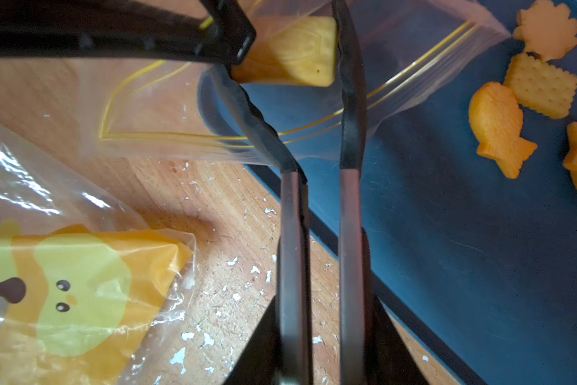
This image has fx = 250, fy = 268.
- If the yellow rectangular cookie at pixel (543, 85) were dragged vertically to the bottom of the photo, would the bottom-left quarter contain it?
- No.
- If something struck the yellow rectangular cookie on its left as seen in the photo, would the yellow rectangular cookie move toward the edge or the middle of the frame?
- The edge.
